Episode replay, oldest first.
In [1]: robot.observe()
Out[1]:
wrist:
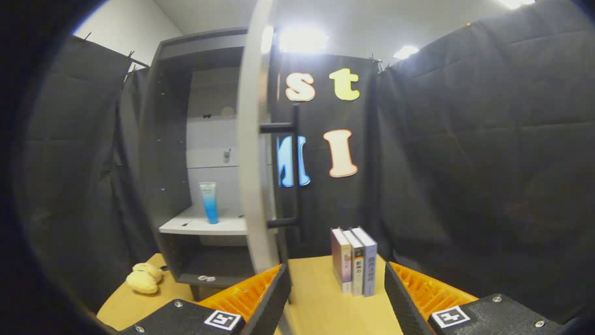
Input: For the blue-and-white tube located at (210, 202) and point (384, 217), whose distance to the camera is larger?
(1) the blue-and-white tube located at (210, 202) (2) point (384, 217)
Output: (2)
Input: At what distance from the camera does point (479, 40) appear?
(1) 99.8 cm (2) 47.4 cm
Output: (2)
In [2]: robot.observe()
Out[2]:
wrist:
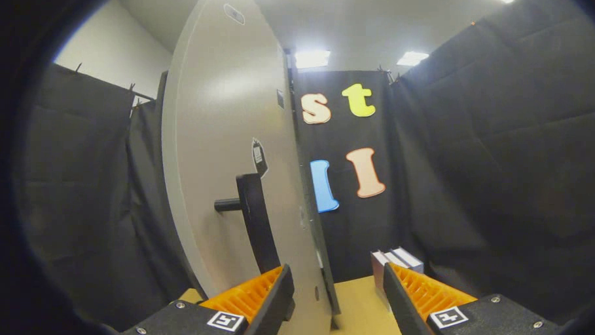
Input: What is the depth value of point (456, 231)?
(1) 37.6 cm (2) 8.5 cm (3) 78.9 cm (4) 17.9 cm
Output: (3)
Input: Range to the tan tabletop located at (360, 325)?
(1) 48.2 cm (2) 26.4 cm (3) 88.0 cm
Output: (1)
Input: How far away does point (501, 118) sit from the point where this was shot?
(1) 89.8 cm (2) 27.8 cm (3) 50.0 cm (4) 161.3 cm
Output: (3)
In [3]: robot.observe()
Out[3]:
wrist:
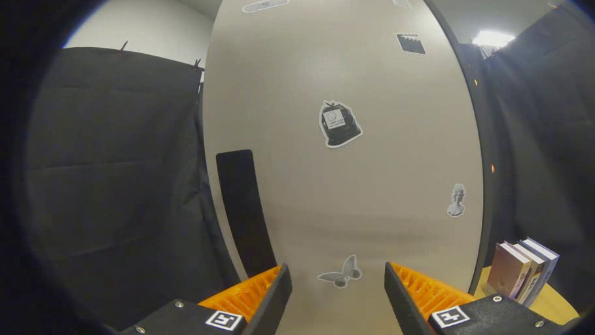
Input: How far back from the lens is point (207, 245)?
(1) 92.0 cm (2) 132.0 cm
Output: (1)
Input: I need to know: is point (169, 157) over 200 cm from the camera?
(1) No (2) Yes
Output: (1)
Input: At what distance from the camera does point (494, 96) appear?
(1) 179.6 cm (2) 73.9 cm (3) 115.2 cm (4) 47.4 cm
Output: (2)
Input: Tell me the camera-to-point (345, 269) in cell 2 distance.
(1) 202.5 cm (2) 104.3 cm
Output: (2)
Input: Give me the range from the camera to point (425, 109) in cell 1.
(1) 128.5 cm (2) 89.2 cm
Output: (2)
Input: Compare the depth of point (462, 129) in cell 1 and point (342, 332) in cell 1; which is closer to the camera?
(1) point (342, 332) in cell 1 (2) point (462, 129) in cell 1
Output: (1)
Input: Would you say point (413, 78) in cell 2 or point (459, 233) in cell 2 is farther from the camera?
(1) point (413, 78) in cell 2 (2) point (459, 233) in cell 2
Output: (1)
